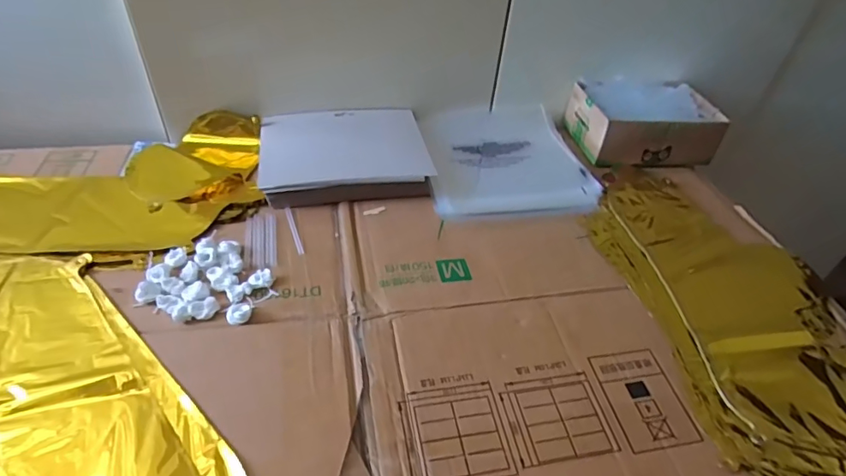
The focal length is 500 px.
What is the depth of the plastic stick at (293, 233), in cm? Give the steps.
Opposite edges: (287, 207), (302, 255)
True size ≈ 5.5 cm
Size in pixels = √((302 − 287)² + (255 − 207)²) = 50 px
Distance = focal length × true size / size in pixels = 500 × 5.5 / 50 = 55.0 cm
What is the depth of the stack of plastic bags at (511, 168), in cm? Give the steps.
Opposite edges: (431, 192), (601, 184)
True size ≈ 23.4 cm
Size in pixels = √((601 − 431)² + (192 − 184)²) = 170 px
Distance = focal length × true size / size in pixels = 500 × 23.4 / 170 = 68.8 cm
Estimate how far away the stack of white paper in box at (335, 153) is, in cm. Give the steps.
Opposite edges: (256, 181), (434, 166)
True size ≈ 22.9 cm
Size in pixels = √((434 − 256)² + (181 − 166)²) = 179 px
Distance = focal length × true size / size in pixels = 500 × 22.9 / 179 = 64.0 cm
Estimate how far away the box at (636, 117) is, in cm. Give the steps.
Opposite edges: (564, 122), (730, 122)
True size ≈ 24.0 cm
Size in pixels = 730 − 564 = 166 px
Distance = focal length × true size / size in pixels = 500 × 24.0 / 166 = 72.3 cm
